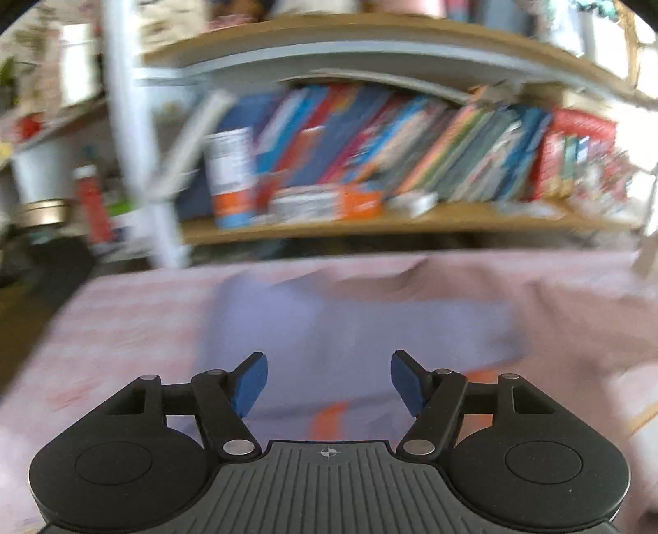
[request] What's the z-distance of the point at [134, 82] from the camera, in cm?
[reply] The distance between the lens and the point at [134, 82] is 28.4 centimetres.
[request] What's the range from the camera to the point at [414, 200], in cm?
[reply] The depth of the point at [414, 200] is 41.8 centimetres.
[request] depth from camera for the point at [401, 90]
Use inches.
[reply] The distance from the camera to the point at [401, 90] is 15.0 inches.
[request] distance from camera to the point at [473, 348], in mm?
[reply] The point at [473, 348] is at a depth of 241 millimetres.
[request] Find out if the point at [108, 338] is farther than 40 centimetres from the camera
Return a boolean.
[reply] false
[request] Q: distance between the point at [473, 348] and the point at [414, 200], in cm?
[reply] The distance from the point at [473, 348] to the point at [414, 200] is 24.9 centimetres.
